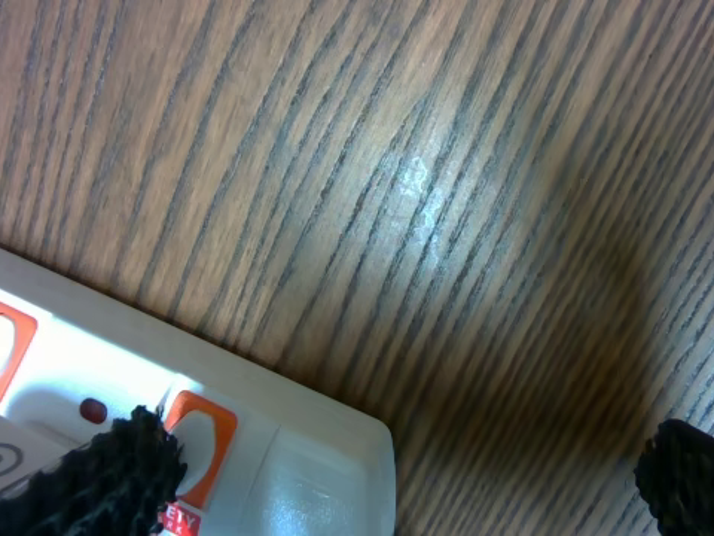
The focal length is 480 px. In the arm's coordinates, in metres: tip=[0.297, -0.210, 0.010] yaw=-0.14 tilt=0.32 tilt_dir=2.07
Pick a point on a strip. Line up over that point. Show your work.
Strip: at (307, 462)
Where the gripper would land: (436, 401)
Error right in the image ≈ -0.024 m
Error up in the image ≈ -0.006 m
Image right, in the arm's axes = (cos(yaw), sin(yaw)) = (cos(-0.14), sin(-0.14)) = (0.990, -0.140)
Image up, in the arm's axes = (-sin(yaw), cos(yaw)) = (0.140, 0.990)
Move = error right × image right + error up × image up = -0.024 × (0.990, -0.140) + (-0.006) × (0.140, 0.990) = (-0.025, -0.003) m
Goal = tip + move = (0.297, -0.210) + (-0.025, -0.003) = (0.272, -0.213) m
Distance to move = √((-0.025)² + (-0.003)²) = 0.025 m
Lined up before moving (within 0.02 m)? 0.025 ≥ 0.02, so no
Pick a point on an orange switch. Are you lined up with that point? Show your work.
Orange switch: at (204, 432)
Where the gripper would land: (436, 401)
Error right in the image ≈ -0.047 m
Error up in the image ≈ -0.003 m
Image right, in the arm's axes = (cos(yaw), sin(yaw)) = (cos(-0.14), sin(-0.14)) = (0.990, -0.140)
Image up, in the arm's axes = (-sin(yaw), cos(yaw)) = (0.140, 0.990)
Move = error right × image right + error up × image up = -0.047 × (0.990, -0.140) + (-0.003) × (0.140, 0.990) = (-0.047, 0.004) m
Goal = tip + move = (0.297, -0.210) + (-0.047, 0.004) = (0.250, -0.206) m
Distance to move = √((-0.047)² + 0.004²) = 0.047 m
Lined up (within 0.02 m)? 0.047 ≥ 0.02, so no
